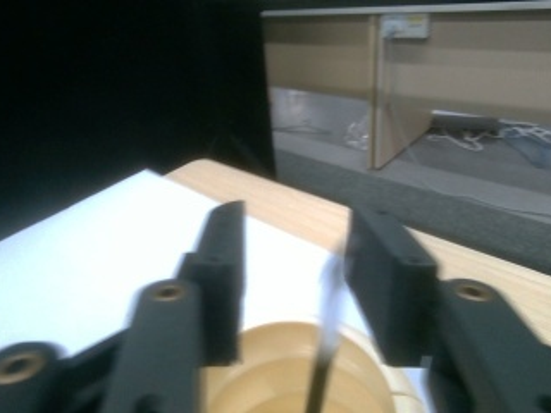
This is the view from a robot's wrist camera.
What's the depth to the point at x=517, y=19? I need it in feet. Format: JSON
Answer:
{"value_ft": 4.0}
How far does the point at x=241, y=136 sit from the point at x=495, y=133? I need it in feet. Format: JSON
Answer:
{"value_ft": 4.6}
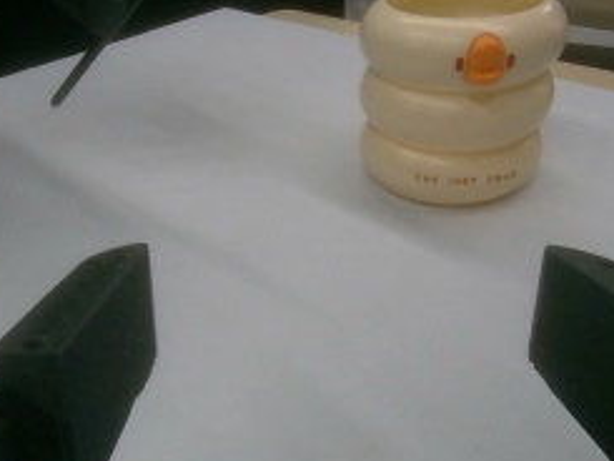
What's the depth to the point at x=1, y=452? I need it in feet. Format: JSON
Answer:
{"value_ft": 0.2}
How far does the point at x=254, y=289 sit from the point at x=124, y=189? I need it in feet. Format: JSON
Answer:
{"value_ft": 0.4}
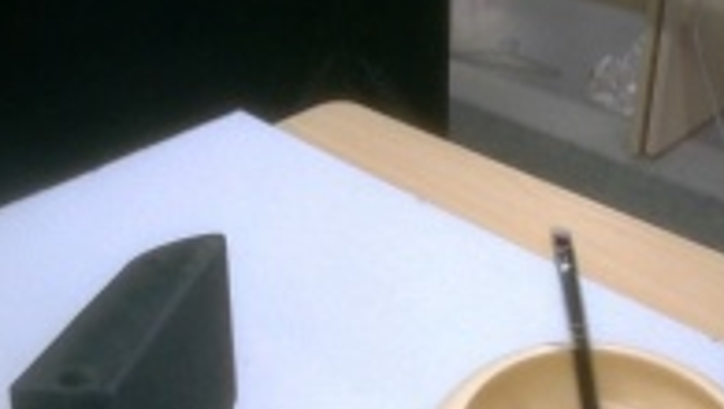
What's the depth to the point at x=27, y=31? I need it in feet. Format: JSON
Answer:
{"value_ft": 4.1}
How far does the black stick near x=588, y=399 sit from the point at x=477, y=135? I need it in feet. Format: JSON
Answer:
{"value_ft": 6.0}
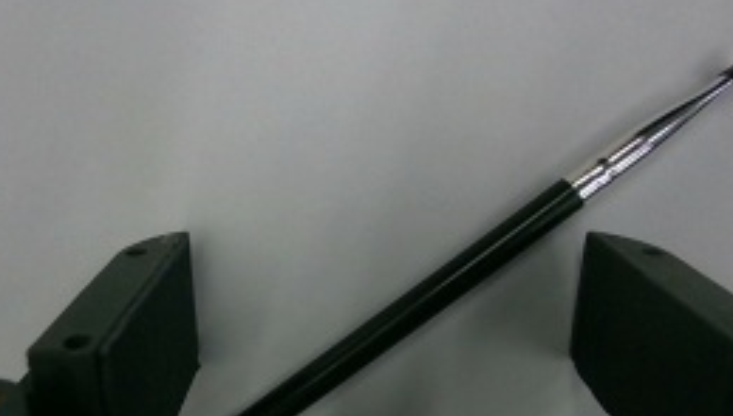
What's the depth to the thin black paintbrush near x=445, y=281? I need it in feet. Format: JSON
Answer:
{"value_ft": 0.4}
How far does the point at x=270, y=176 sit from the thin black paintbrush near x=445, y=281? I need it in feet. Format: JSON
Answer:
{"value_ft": 0.1}
